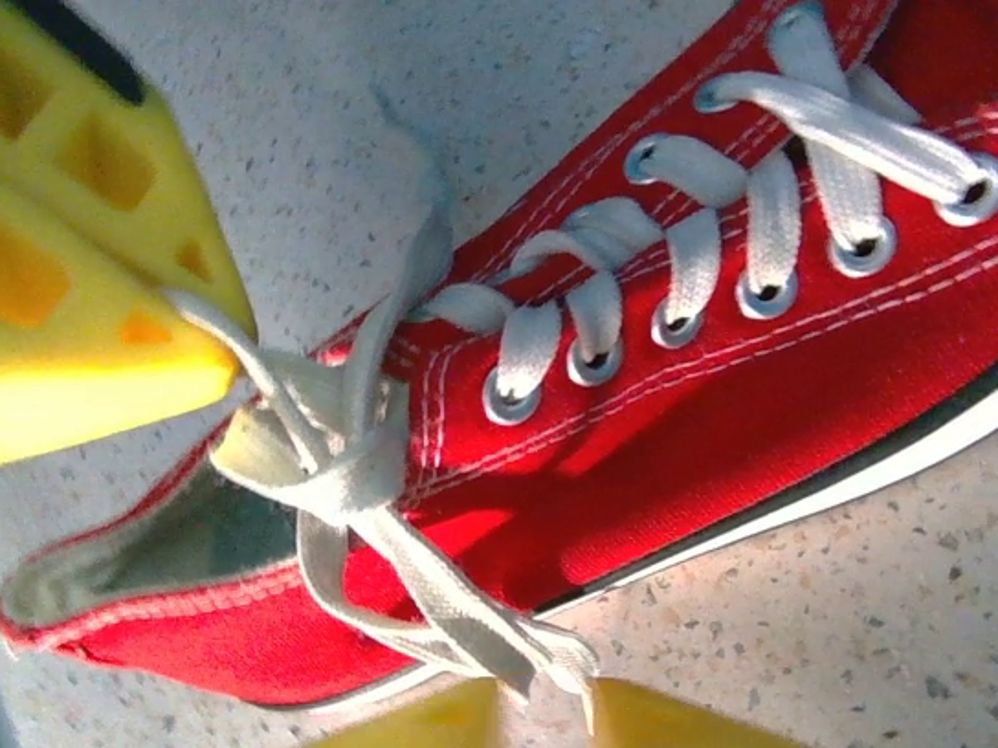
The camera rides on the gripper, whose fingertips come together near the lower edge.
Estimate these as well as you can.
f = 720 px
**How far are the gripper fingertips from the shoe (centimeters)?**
about 7.1 centimetres

